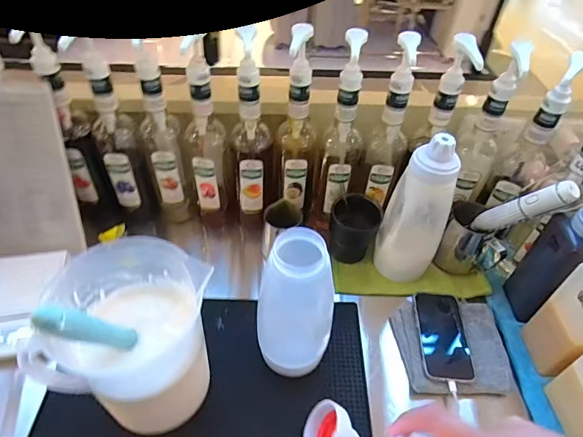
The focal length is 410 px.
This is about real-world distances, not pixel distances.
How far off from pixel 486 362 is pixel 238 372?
0.376m

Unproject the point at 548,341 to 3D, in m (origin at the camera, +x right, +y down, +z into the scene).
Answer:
(0.373, 0.179, 0.598)

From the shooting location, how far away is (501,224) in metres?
0.665

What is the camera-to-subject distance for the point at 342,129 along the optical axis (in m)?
0.670

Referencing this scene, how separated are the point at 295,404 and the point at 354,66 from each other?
510 mm

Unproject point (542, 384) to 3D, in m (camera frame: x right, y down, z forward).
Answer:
(0.365, 0.242, 0.600)

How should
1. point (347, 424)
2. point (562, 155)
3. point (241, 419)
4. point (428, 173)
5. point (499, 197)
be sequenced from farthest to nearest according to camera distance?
point (562, 155)
point (499, 197)
point (241, 419)
point (428, 173)
point (347, 424)

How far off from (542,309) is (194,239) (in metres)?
0.619

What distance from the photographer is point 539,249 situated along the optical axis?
2.083 feet

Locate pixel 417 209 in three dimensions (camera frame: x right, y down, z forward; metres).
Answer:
(0.186, -0.014, 0.608)

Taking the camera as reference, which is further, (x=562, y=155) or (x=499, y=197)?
(x=562, y=155)

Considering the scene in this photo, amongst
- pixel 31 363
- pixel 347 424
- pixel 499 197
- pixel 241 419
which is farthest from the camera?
pixel 499 197

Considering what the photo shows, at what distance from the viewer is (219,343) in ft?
2.133

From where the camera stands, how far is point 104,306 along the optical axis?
511 millimetres

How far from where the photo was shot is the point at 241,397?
636 mm

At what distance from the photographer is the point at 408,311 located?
665 mm

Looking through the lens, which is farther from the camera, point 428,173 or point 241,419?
point 241,419

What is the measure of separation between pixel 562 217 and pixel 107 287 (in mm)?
635

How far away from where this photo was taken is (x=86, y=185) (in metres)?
0.729

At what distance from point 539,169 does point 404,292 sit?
294mm

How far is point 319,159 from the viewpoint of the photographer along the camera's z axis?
725 millimetres

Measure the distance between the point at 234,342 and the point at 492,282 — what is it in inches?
17.96

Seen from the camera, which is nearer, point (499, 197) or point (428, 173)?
point (428, 173)
